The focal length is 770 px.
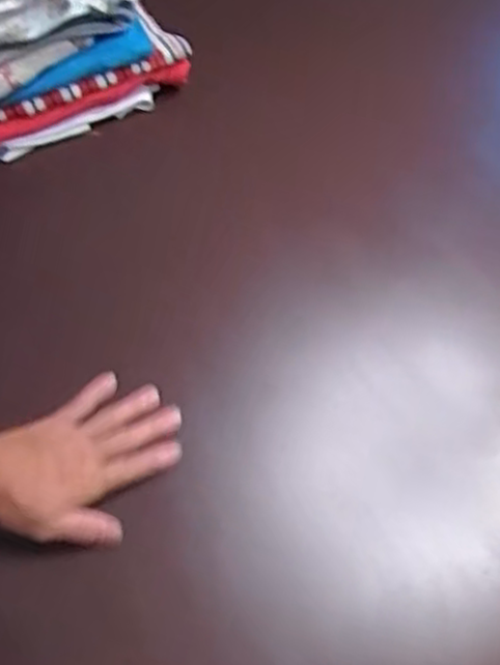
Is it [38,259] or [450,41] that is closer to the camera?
[38,259]

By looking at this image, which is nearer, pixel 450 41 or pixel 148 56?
pixel 148 56

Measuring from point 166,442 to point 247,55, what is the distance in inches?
29.44

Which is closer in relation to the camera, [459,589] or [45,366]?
[459,589]

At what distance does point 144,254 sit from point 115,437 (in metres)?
0.240

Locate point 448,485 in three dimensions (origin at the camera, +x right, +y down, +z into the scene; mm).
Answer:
(184, 142, 711)

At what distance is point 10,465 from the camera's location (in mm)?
635

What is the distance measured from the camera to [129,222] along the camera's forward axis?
86.2 centimetres

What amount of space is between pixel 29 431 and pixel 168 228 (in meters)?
0.297

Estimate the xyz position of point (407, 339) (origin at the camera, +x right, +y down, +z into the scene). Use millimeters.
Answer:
(164, 7, 808)

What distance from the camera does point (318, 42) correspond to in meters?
1.192

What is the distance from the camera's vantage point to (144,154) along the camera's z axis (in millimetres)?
895

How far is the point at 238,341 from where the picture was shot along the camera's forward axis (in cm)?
82.3

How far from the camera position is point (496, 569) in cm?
66.1

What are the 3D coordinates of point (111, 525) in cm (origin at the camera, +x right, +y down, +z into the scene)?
(-11.7, 16.4, 65.2)

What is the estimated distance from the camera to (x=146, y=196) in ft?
2.881

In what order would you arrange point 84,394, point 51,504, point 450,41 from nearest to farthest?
point 51,504 < point 84,394 < point 450,41

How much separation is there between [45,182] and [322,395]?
0.384m

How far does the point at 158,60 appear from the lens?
851 millimetres

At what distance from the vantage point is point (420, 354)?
2.614ft

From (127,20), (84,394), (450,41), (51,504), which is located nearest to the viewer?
(51,504)

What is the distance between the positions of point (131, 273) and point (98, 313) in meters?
0.057

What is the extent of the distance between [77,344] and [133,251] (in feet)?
0.394
